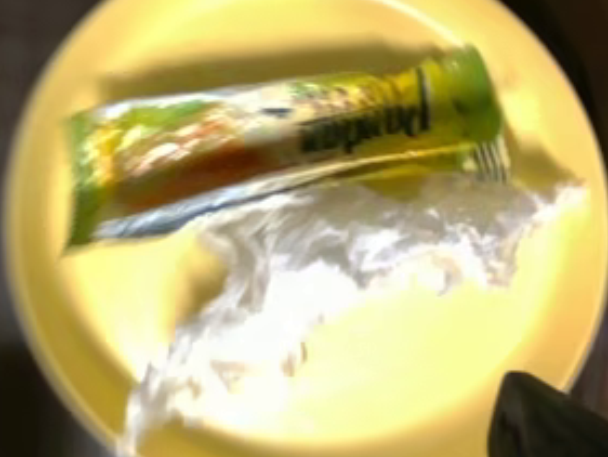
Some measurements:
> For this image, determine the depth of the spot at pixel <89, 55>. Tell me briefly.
It's about 8.6 inches away.
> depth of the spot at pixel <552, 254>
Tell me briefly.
Around 8.9 inches.
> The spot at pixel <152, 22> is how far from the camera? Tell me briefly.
I'd estimate 8.6 inches.
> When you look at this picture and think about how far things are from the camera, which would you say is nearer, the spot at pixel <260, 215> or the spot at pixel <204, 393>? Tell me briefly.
The spot at pixel <260, 215> is nearer.
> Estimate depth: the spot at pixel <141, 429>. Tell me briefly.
Estimated at 9.5 inches.
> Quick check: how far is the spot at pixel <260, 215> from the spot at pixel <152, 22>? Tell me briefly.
Approximately 2.9 inches.
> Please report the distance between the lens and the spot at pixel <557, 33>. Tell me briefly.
8.9 inches.
